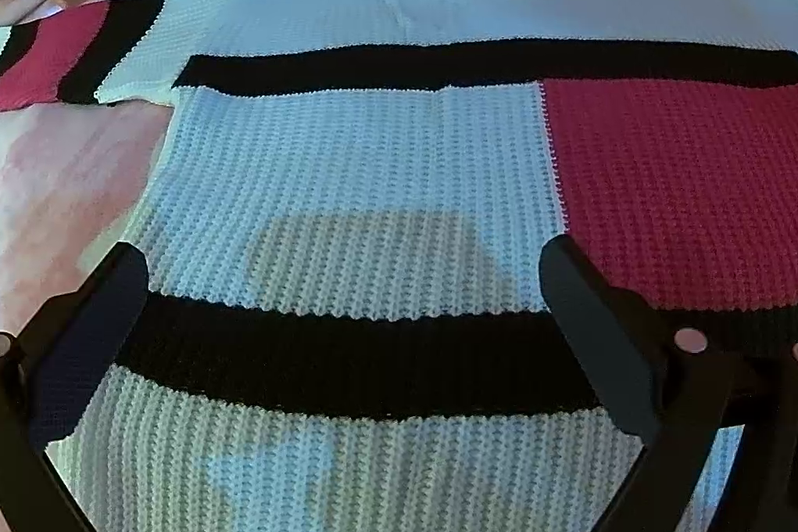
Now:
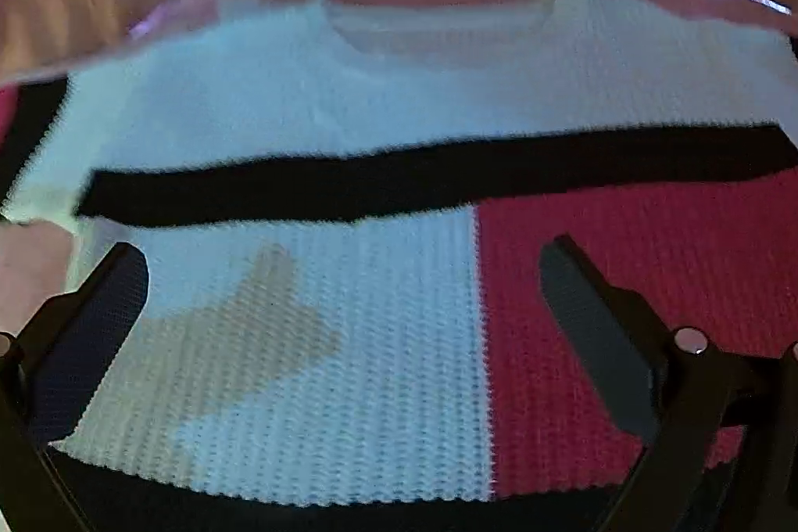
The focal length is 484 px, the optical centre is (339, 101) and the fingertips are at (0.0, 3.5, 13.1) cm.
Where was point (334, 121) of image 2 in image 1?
[415, 23]
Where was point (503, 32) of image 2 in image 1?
out of view
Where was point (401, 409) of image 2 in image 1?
[487, 228]
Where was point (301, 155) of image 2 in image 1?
[387, 44]
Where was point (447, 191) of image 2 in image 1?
[515, 73]
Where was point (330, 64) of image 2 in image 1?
out of view
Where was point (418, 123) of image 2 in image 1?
[488, 26]
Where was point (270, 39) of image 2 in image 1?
out of view
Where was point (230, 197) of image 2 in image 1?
[324, 73]
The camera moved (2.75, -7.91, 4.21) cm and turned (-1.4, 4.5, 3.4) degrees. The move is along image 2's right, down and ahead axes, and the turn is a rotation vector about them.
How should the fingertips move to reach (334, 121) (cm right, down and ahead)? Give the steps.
In image 1: (415, 23)
Lens distortion: small
With the camera's turn undone = (415, 23) rotated by (1.4, -4.5, -3.4) degrees = (372, 8)
Disparity in y = 8 − 121 = -113 px
Pixels from centre = 8 − 101 = -93 px
Depth = (focal length × move down − pixels from centre × move ahead) / disparity = (484 × (-7.91) − (-93) × 4.21) / (-113) = (-3828.44 − (-391.53)) / (-113) = -3436.91 / (-113) = 30.4 cm
Right of the camera = (x − centre x) × depth / focal length = (334 − 339) × 30.4 / 484 = -0.3 cm
Down from the camera = (y − centre y) × depth / focal length = (121 − 101) × 30.4 / 484 = 1.3 cm
Offset = (right, down, depth) − fingertips = (-0.3, 1.3, 30.4) − (0.0, 3.5, 13.1) = (-0.3, -2.2, 17.3) cm
Would the fingertips close on that exact spot? no
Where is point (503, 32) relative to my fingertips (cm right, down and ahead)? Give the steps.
In image 1: out of view, so can't triangulate
Depth by eye ≈ 34.2 cm
Right of the camera ≈ 12.2 cm
Down from the camera ≈ -5.2 cm
Offset = (right, down, depth) − fingertips = (12.2, -5.2, 34.2) − (0.0, 3.5, 13.1) = (12.2, -8.7, 21.1) cm
Would the fingertips close on that exact spot? no
